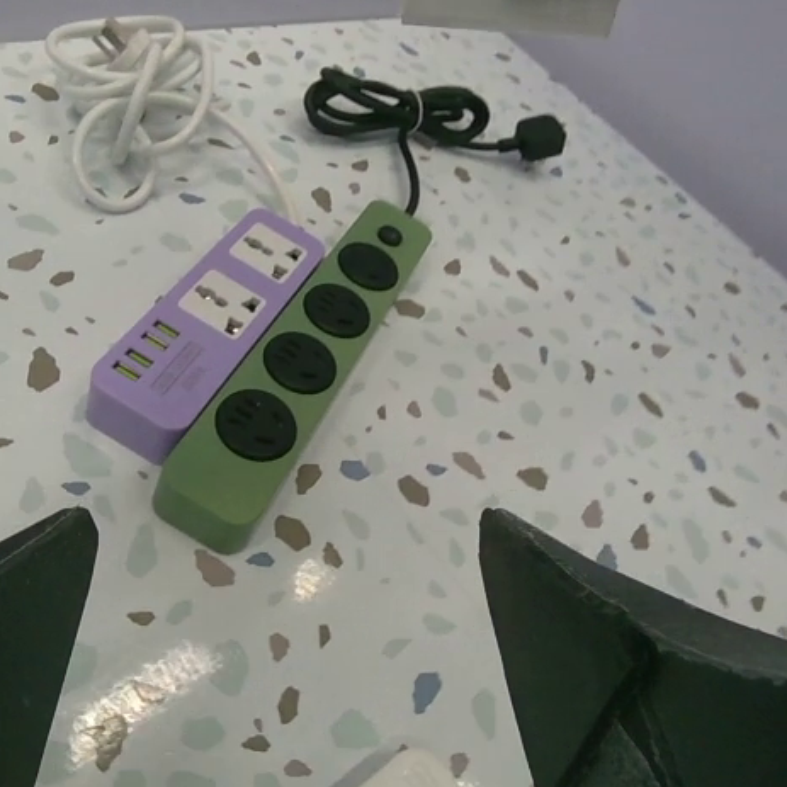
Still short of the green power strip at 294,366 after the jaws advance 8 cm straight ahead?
yes
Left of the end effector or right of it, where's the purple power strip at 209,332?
Left for the purple power strip at 209,332.
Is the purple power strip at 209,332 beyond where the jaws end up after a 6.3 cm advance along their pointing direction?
yes
